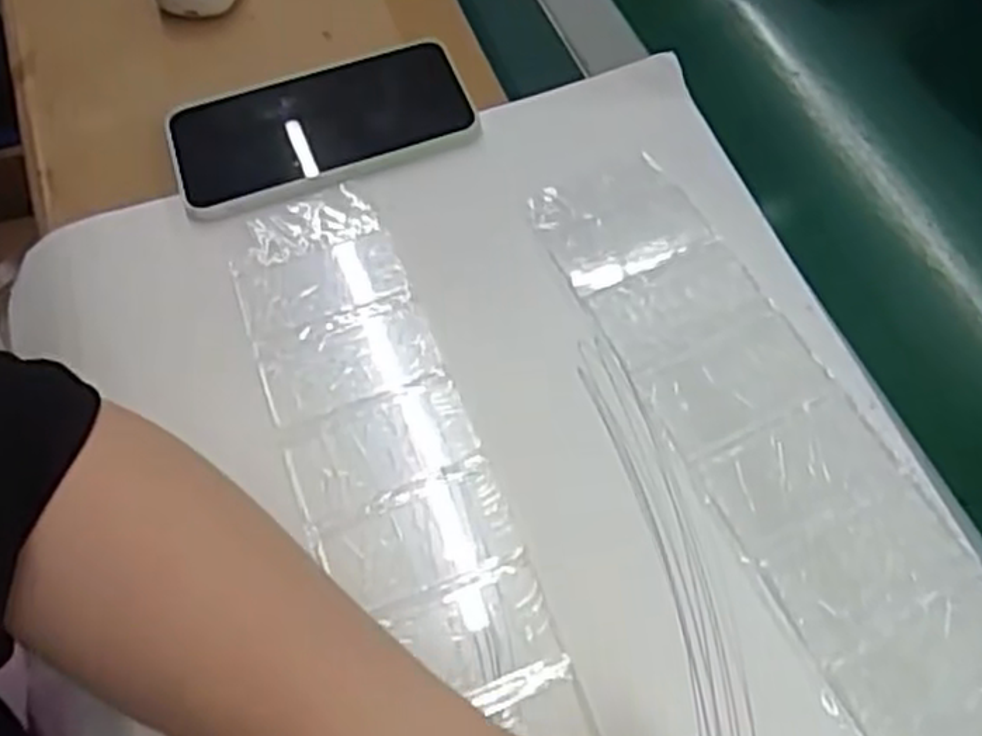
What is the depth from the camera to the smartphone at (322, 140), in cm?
50.3
